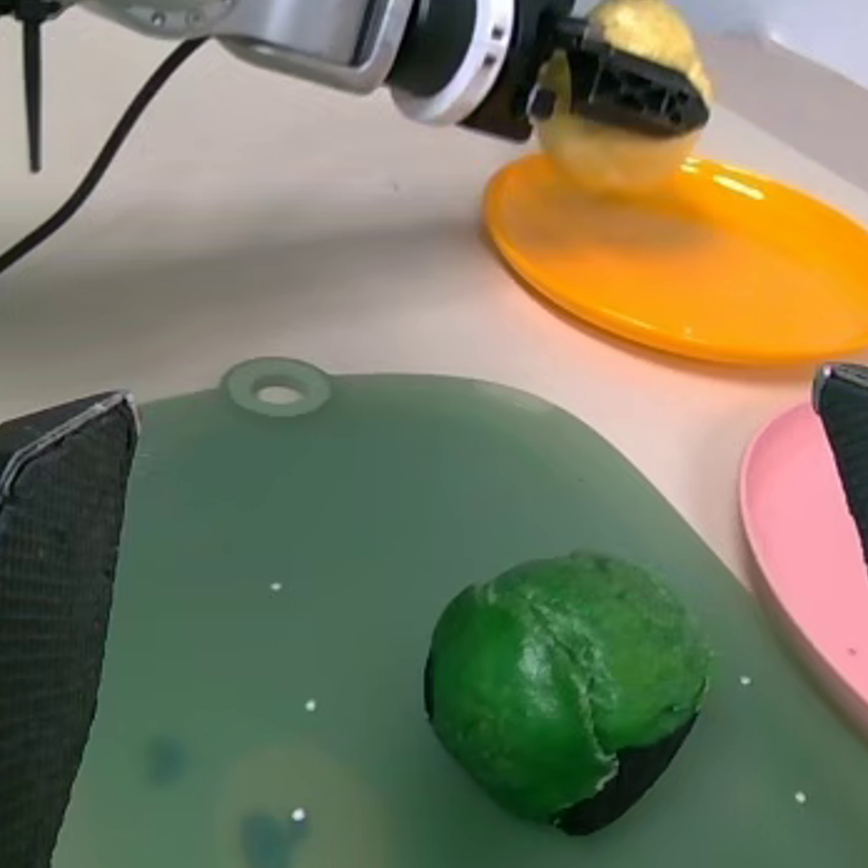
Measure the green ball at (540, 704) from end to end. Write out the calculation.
Physical size: about 5.9 cm
Endpoints: (470, 775), (663, 582)
Size in pixels = sqrt((663 - 470)^2 + (775 - 582)^2) = 273 px
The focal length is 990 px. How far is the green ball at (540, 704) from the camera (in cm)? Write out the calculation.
Distance = focal length * physical size / size in pixels = 990 * 5.9 / 273 = 21.4 cm
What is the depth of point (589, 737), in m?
0.197
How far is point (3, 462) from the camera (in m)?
0.075
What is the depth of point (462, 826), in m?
0.216
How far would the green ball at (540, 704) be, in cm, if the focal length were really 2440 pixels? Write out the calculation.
Distance = focal length * physical size / size in pixels = 2440 * 5.9 / 273 = 52.7 cm
